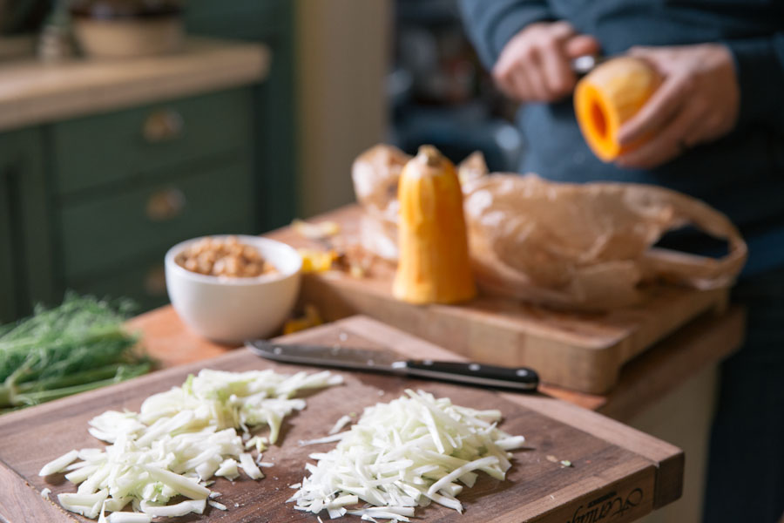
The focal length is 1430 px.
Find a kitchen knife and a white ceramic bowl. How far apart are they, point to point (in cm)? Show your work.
Kitchen knife: pixel (397, 363), depth ≈ 124.3 cm
White ceramic bowl: pixel (235, 295), depth ≈ 132.0 cm
Offset across the image ≈ 16.0 cm
Depth offset = 132.0 - 124.3 = 7.7 cm
Distance = √(offset across the image² + depth offset²) = √(16.0² + 7.7²) = 17.8 cm
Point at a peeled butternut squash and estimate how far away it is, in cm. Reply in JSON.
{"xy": [432, 233], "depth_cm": 133.5}
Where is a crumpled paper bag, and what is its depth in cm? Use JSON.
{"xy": [557, 233], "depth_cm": 137.3}
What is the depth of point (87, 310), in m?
1.310
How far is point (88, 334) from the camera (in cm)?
126.7
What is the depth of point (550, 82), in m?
1.499
